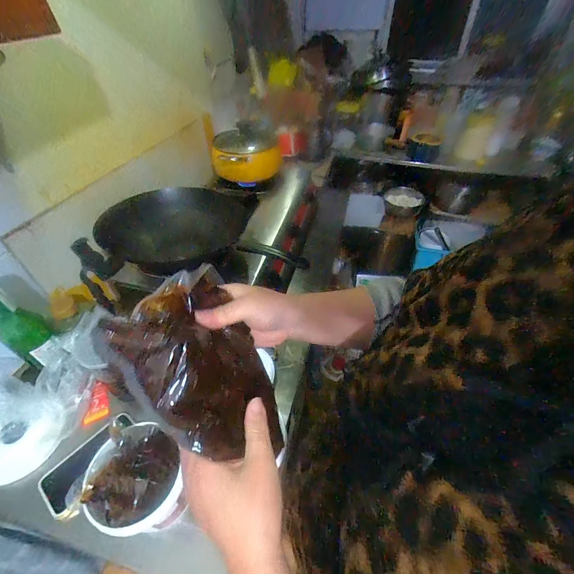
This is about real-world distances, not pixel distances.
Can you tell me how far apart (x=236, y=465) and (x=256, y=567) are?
6.7 centimetres

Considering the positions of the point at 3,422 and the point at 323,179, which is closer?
the point at 3,422

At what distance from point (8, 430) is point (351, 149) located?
155.0 cm

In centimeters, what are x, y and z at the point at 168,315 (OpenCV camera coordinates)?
(-10.4, 2.5, 26.0)

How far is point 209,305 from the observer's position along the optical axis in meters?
0.297

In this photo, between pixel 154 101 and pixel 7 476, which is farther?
pixel 154 101

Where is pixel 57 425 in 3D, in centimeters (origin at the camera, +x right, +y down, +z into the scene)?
(-41.6, 25.0, 53.6)

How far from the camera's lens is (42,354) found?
549mm

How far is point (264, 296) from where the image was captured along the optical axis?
0.321 meters

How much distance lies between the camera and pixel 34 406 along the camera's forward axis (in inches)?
20.87

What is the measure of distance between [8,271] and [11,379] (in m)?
0.200

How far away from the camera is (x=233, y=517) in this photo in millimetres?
228

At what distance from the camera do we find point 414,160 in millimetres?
1488

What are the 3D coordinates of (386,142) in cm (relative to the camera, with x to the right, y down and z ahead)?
(45.6, -66.3, 135.3)

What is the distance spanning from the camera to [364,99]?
127.5 centimetres

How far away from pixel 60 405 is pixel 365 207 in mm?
1474

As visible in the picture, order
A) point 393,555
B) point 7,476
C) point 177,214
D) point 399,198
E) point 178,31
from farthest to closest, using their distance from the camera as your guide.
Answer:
point 399,198, point 178,31, point 177,214, point 7,476, point 393,555

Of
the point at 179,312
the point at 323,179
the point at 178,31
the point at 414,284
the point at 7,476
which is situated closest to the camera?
the point at 179,312

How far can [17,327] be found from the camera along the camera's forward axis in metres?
0.536

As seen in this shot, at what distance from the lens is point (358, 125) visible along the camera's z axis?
135.6cm

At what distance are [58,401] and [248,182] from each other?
75.0cm

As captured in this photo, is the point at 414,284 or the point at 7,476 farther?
the point at 7,476

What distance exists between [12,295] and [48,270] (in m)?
0.074
